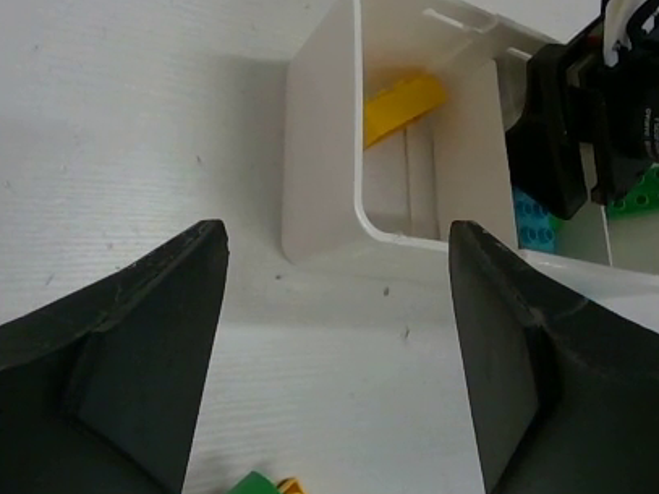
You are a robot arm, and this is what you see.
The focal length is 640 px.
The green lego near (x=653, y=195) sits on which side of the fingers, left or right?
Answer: right
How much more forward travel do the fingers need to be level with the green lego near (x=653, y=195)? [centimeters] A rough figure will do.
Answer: 18
